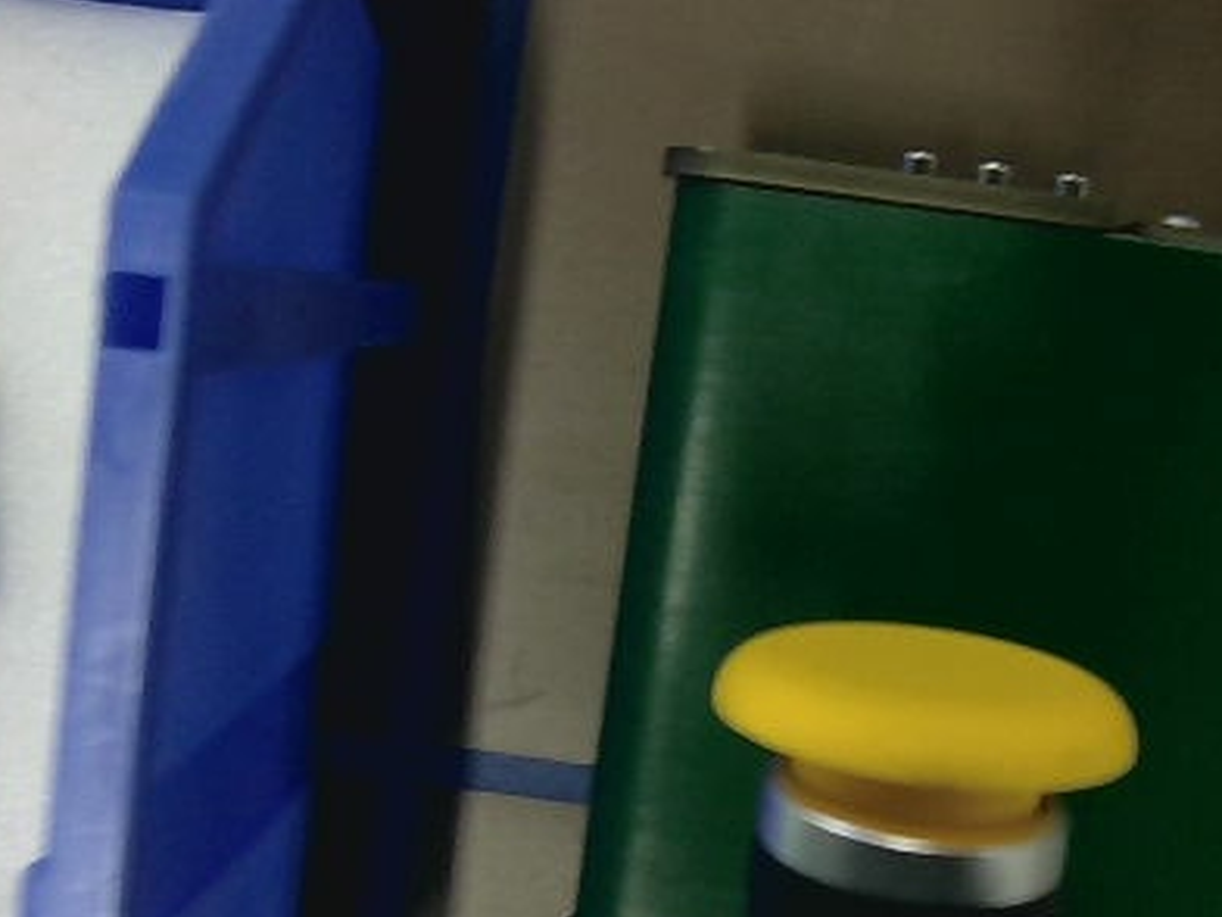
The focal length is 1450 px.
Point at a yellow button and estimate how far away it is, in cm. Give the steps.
Position in the image: (868, 700)
Edges: (715, 681), (1134, 743)
Apparent size = sqrt((1134 - 715)^2 + (743 - 681)^2) = 424 px
True size ≈ 4.1 cm
Depth = focal length * true size / apparent size = 1450 * 4.1 / 424 = 14.0 cm
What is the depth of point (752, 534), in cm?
26.1
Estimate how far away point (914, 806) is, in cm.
13.2
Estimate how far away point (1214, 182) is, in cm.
32.1
